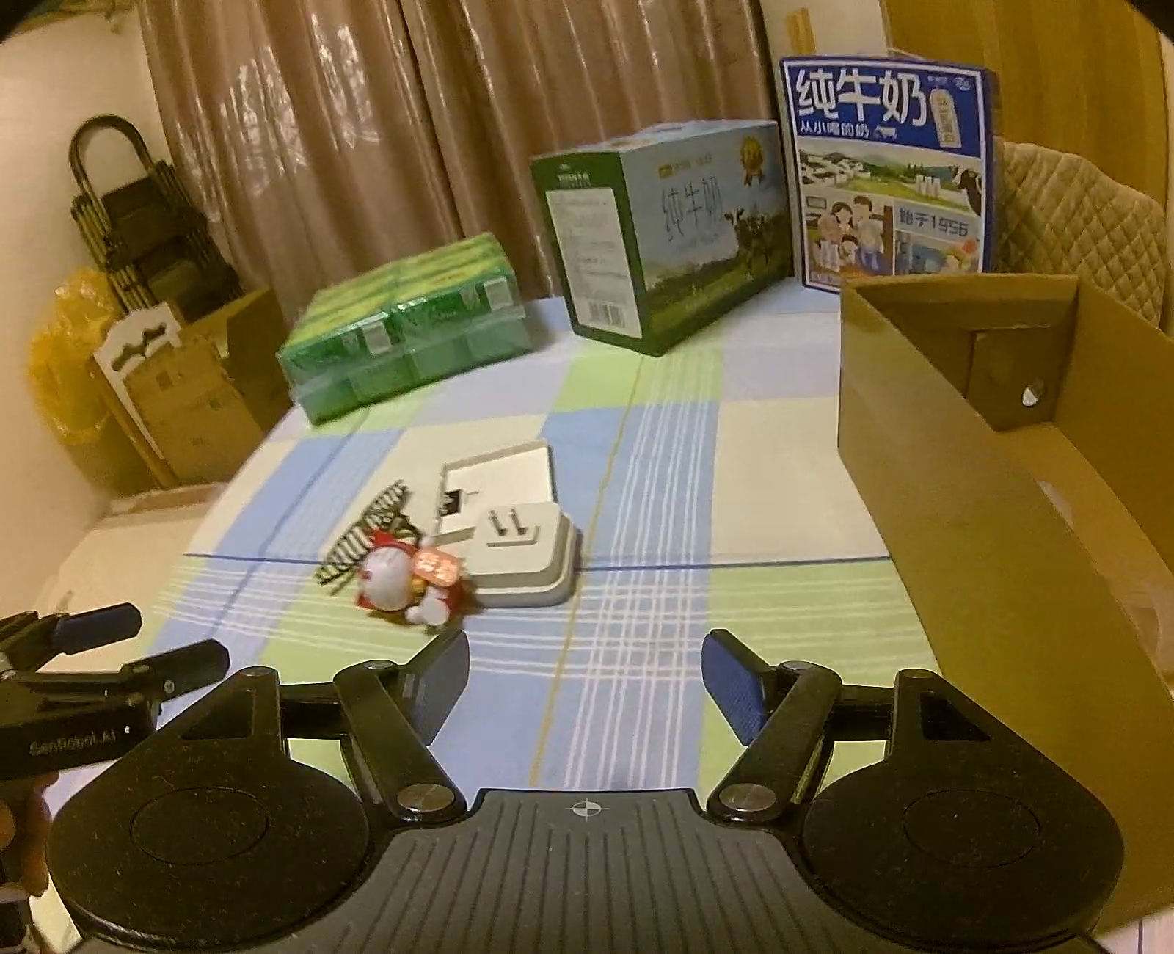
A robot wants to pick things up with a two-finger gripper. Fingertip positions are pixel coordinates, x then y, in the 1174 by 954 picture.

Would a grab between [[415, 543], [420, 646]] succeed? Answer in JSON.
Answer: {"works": true}

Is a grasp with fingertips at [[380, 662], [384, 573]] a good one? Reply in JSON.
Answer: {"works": false, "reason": "finger_hits_object"}

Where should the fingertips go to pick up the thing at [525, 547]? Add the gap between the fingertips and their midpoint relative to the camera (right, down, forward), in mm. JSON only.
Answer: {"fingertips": [[457, 551], [467, 638]], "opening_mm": 73, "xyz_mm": [-75, 51, 326]}

